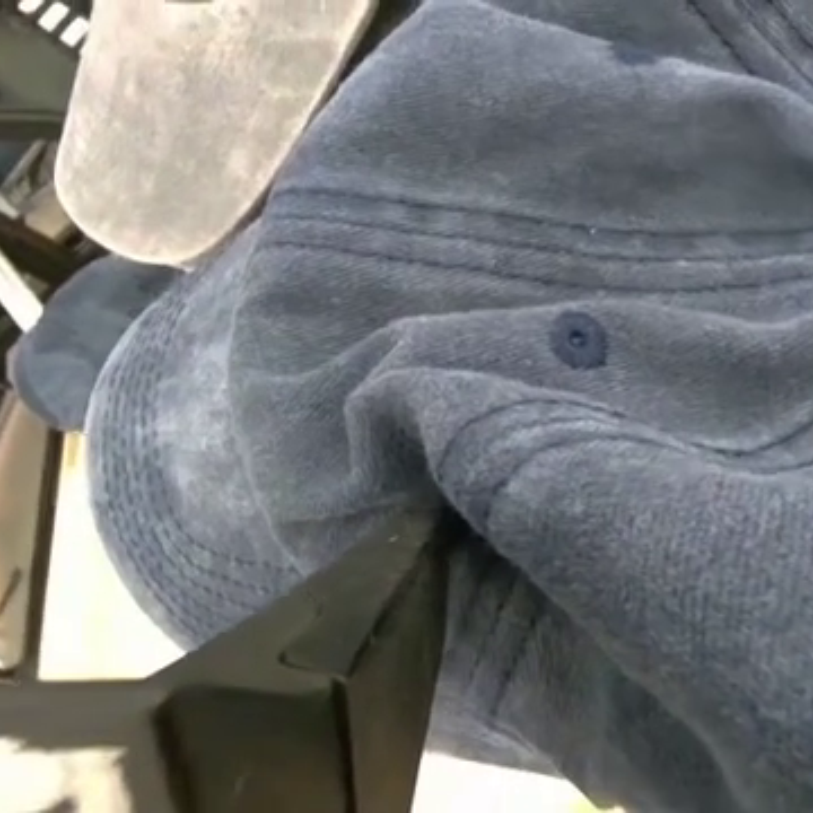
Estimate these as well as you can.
Seen from the camera, does reaching the grey hat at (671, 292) from its right put the hand between the brim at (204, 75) and the grey hat?
No
If a function returns true when its first argument is farther from the camera, does `check(the grey hat, the brim)` return true?
No
After mirroring the image left-to-right, is the grey hat on the right or left side?
Left
If the only one of the brim and the grey hat left unmoved is the one nearest the lens, is the grey hat left unmoved?
Yes
Is a rightward sweep from the image centre the one that risks meeting the brim?
No
